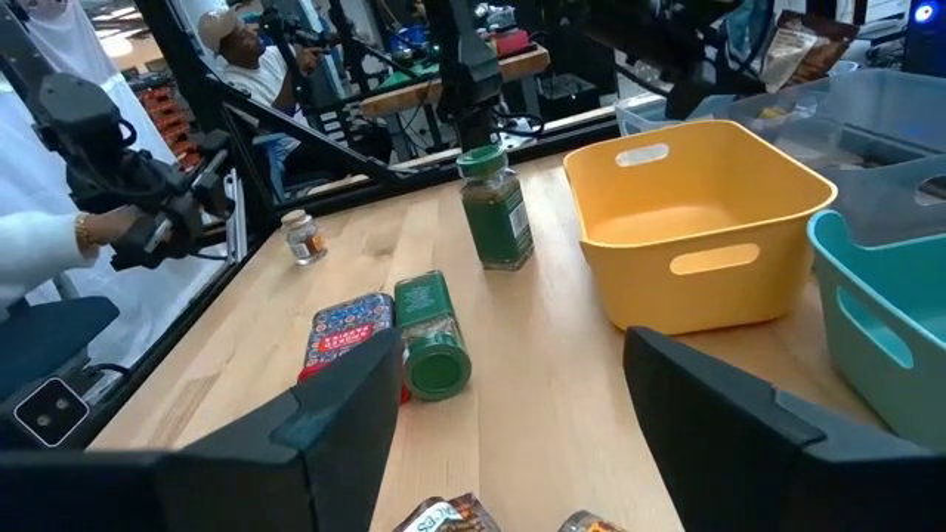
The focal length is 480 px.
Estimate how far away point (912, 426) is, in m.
0.20
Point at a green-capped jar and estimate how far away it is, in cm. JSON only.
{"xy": [438, 368], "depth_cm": 31.8}
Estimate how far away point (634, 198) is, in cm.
45.7
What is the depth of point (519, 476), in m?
0.26
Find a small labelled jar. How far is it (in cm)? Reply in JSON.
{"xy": [303, 237], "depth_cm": 60.7}
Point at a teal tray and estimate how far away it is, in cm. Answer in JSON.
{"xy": [881, 315], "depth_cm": 18.9}
